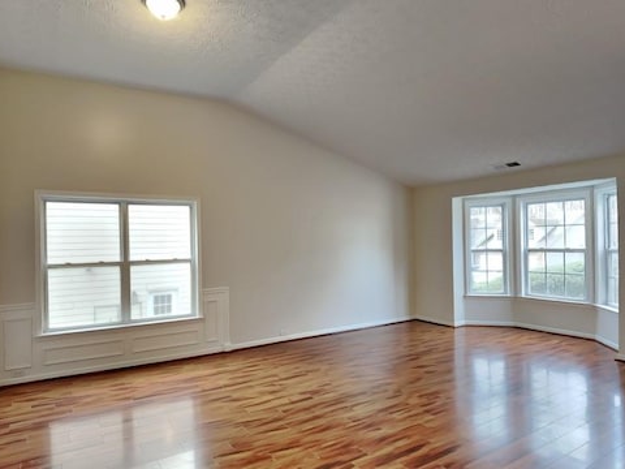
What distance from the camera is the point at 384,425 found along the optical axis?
10.2 feet

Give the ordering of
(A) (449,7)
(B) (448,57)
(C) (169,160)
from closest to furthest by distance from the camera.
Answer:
(A) (449,7)
(B) (448,57)
(C) (169,160)

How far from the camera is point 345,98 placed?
4.63 metres

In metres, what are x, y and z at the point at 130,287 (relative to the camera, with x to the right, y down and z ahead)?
(-2.05, 0.60, 4.50)

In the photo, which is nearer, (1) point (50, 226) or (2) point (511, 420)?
(2) point (511, 420)

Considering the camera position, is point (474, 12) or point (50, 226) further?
point (50, 226)

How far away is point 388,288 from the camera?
689 cm

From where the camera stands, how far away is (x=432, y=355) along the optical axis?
5.05 m

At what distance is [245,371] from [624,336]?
13.6ft

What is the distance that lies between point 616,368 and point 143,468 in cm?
464

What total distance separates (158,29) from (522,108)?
3.46 meters

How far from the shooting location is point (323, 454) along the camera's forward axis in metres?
2.67

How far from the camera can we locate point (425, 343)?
560 centimetres

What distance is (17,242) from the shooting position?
385cm

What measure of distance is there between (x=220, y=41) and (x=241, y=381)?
3.18 meters

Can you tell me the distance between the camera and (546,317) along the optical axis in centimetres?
634

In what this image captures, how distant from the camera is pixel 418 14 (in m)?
3.18

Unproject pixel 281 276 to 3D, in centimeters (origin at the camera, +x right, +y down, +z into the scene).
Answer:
(-43, 58, 565)

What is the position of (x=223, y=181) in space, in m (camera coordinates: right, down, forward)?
(-1.13, -0.66, 5.13)

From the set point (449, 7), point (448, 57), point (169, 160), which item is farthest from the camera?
point (169, 160)

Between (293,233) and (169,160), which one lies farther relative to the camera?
(293,233)

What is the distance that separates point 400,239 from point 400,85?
3.32m

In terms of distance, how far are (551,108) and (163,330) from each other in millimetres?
4609
